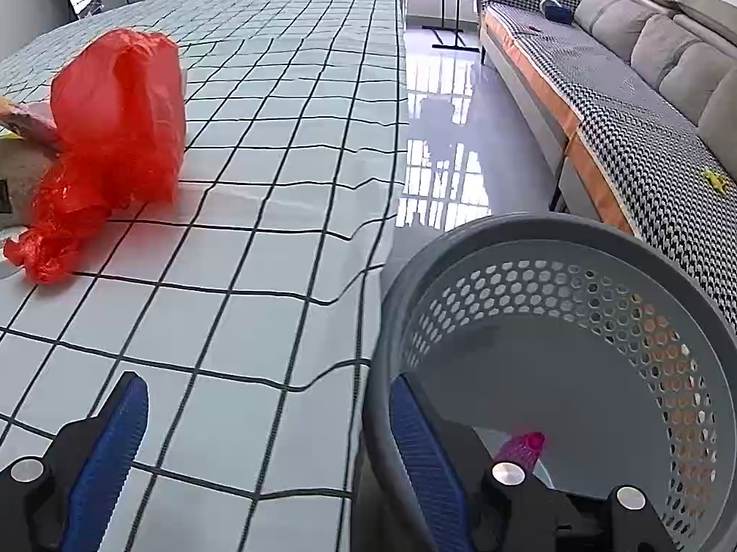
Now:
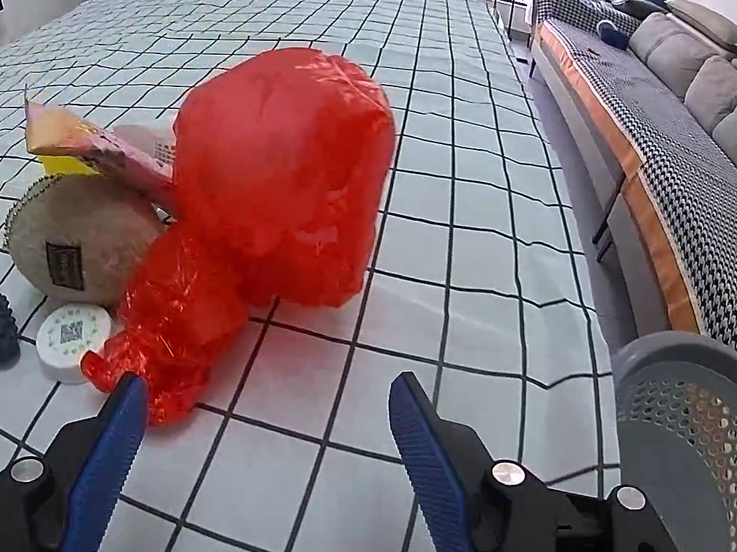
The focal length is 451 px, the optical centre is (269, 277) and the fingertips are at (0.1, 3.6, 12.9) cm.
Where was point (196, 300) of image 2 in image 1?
[66, 190]
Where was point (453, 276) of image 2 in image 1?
[280, 177]
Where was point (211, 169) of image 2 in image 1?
[73, 111]
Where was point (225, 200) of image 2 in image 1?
[83, 129]
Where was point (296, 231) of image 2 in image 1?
[125, 139]
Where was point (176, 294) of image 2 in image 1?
[56, 189]
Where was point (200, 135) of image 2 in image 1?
[60, 88]
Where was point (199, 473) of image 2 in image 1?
[73, 311]
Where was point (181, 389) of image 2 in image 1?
[62, 254]
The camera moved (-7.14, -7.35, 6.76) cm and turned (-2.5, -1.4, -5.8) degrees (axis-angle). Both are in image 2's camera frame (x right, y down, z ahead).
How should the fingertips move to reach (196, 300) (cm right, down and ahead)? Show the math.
Same point in image 1: (66, 190)
Lens distortion: too large to triangulate
Depth: about 14.8 cm
Right of the camera = (x - centre x) * depth / focal length = (196 - 269) * 14.8 / 451 = -2.4 cm
Down from the camera = (y - centre y) * depth / focal length = (300 - 277) * 14.8 / 451 = 0.8 cm
Offset = (right, down, depth) - fingertips = (-2.4, 0.8, 14.8) - (0.1, 3.6, 12.9) = (-2.5, -2.8, 1.9) cm
Between the fingers? no
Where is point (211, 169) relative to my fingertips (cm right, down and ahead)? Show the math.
Same point in image 1: (73, 111)
Lens distortion: too large to triangulate
Depth: about 12.6 cm
Right of the camera = (x - centre x) * depth / focal length = (211 - 269) * 12.6 / 451 = -1.6 cm
Down from the camera = (y - centre y) * depth / focal length = (169 - 277) * 12.6 / 451 = -3.0 cm
Offset = (right, down, depth) - fingertips = (-1.6, -3.0, 12.6) - (0.1, 3.6, 12.9) = (-1.7, -6.6, -0.3) cm
Between the fingers? no
